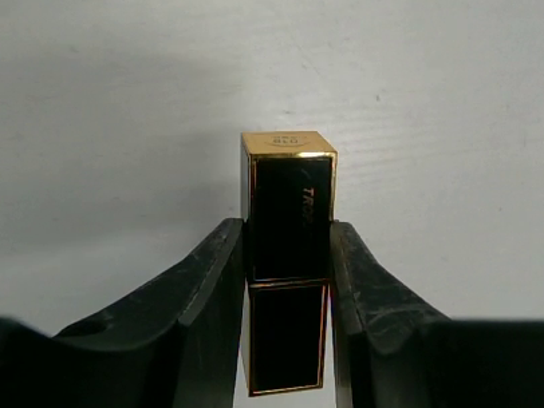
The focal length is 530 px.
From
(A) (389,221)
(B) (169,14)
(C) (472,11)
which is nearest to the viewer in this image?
(B) (169,14)

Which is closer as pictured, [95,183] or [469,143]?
[95,183]

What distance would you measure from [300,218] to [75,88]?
10.2 cm

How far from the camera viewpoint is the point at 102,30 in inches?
7.13

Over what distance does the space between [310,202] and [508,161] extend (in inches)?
5.56

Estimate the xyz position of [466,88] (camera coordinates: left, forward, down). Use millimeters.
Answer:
(-83, 217, -49)

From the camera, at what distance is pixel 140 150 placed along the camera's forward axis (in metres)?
0.197

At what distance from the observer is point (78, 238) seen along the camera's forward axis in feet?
0.668

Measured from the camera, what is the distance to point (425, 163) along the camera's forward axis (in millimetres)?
224

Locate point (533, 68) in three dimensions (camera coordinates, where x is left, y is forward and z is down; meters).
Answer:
(-0.115, 0.220, -0.059)

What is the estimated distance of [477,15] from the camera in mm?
207

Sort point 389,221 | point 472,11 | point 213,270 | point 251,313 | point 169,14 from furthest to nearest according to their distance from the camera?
point 389,221 → point 472,11 → point 169,14 → point 251,313 → point 213,270

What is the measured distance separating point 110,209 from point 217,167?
0.141 feet

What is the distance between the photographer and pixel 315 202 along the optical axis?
13.4 centimetres

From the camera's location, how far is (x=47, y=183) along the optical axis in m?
0.195

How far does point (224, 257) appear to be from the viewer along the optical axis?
0.114 metres

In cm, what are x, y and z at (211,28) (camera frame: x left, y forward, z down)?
(2.2, 18.8, -6.3)

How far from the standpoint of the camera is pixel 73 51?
0.596 feet

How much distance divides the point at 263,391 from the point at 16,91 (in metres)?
0.128

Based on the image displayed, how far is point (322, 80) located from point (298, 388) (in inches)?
4.46

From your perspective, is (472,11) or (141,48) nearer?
(141,48)

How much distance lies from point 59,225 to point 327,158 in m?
0.117

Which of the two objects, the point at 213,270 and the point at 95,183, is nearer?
the point at 213,270
